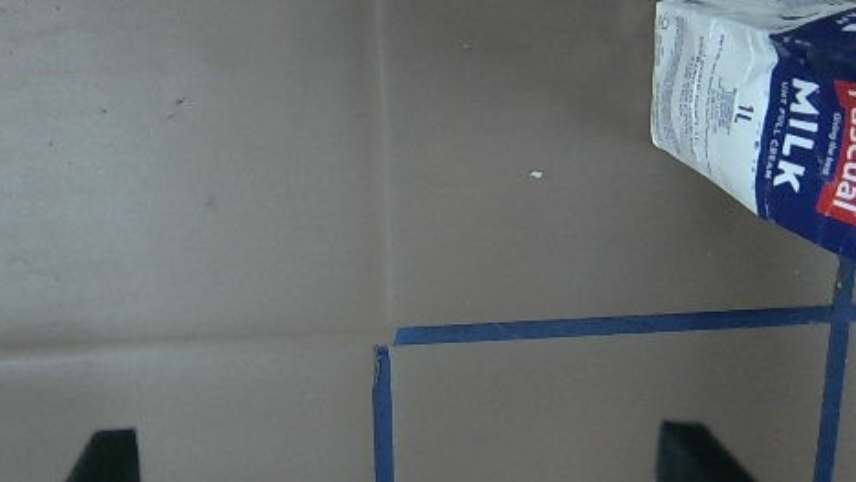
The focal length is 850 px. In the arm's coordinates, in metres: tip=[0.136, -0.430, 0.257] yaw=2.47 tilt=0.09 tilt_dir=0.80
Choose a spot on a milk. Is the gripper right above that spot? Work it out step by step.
Milk: at (785, 151)
Spot straight below the gripper: (360, 164)
Offset right in the image ≈ 0.144 m
Offset up in the image ≈ 0.028 m
Image right, in the arm's axes = (cos(yaw), sin(yaw)) = (cos(2.47), sin(2.47)) = (-0.783, 0.622)
Image up, in the arm's axes = (-sin(yaw), cos(yaw)) = (-0.622, -0.783)
Move = offset right × image right + offset up × image up = 0.144 × (-0.783, 0.622) + 0.028 × (-0.622, -0.783) = (-0.130, 0.068) m
Target = tip + move = (0.136, -0.430) + (-0.130, 0.068) = (0.006, -0.362) m
Length of the move = √((-0.130)² + 0.068²) = 0.147 m
Lined up (within 0.02 m)? 0.147 ≥ 0.02, so no
